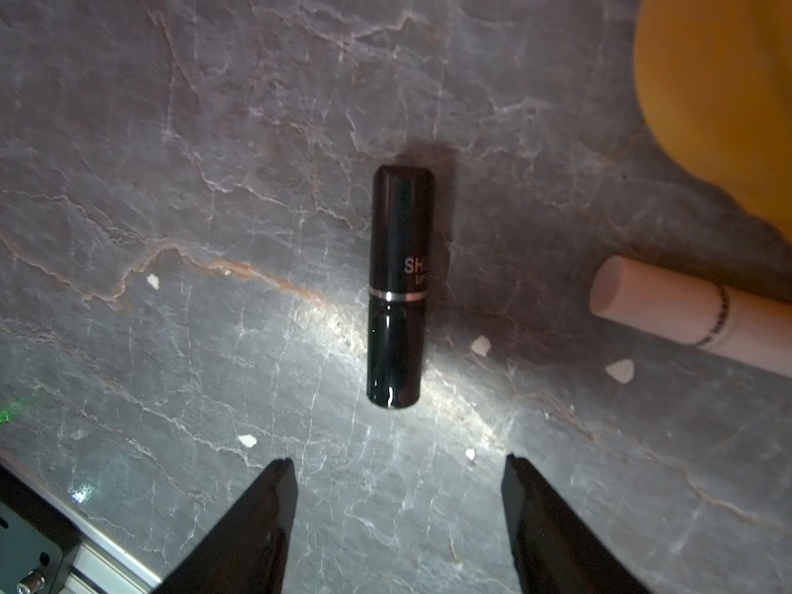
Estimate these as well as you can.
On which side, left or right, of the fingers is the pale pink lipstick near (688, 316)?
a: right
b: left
a
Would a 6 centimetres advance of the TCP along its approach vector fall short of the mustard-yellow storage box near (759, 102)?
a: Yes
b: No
b
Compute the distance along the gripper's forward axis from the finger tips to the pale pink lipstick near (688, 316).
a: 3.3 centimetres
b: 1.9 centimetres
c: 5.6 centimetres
b
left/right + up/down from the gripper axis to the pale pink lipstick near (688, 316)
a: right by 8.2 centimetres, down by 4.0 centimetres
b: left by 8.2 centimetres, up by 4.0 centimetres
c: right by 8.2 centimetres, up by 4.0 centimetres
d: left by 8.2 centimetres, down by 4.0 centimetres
c
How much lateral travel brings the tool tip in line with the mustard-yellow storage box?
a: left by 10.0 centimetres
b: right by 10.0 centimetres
b
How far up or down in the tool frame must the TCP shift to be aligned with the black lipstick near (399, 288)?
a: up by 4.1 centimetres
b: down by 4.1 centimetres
a
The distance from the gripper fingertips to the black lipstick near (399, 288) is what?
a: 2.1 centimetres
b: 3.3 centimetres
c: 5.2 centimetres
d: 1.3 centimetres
c
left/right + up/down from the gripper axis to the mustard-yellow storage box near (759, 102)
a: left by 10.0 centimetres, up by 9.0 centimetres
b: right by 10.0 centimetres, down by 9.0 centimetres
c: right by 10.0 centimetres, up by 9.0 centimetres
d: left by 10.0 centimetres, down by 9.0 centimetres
c
